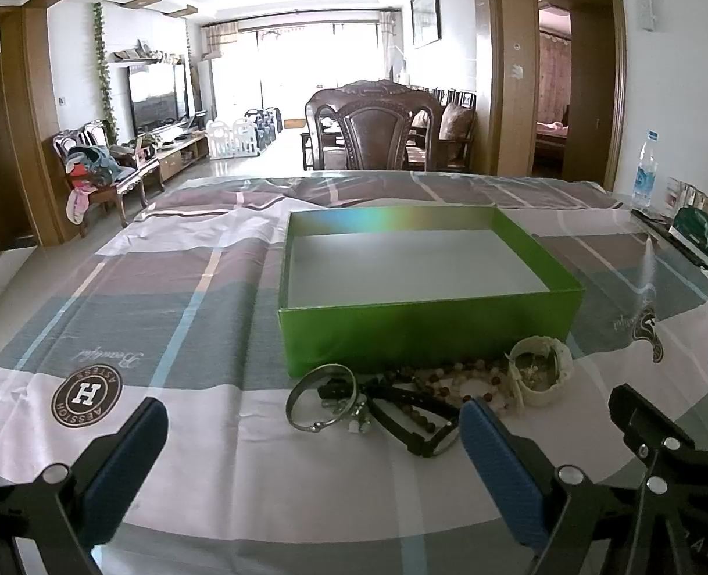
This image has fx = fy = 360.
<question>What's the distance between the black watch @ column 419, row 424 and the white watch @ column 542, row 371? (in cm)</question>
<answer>12.5 centimeters</answer>
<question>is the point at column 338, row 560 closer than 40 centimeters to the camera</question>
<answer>yes</answer>
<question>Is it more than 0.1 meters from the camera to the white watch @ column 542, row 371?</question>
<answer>yes</answer>
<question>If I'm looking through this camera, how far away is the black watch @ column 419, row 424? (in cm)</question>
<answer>25.9 centimeters</answer>
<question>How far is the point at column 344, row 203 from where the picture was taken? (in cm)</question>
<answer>66.1 centimeters</answer>
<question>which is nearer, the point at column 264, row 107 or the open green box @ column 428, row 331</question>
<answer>the open green box @ column 428, row 331</answer>
